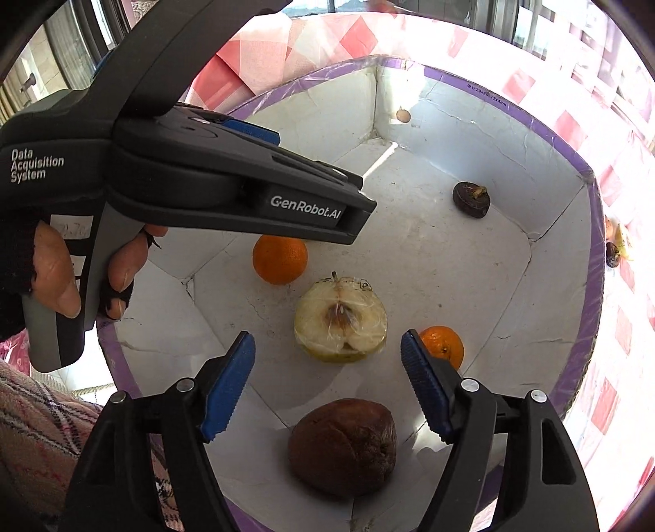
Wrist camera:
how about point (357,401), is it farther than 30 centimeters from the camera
No.
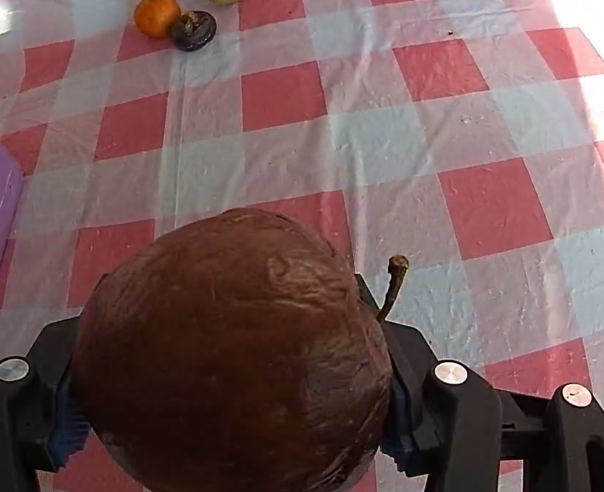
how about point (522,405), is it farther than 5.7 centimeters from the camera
Yes.
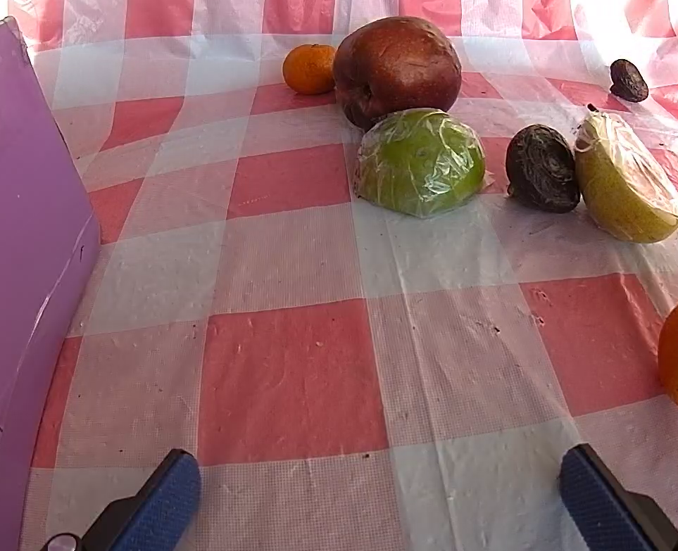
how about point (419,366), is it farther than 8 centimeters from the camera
Yes.
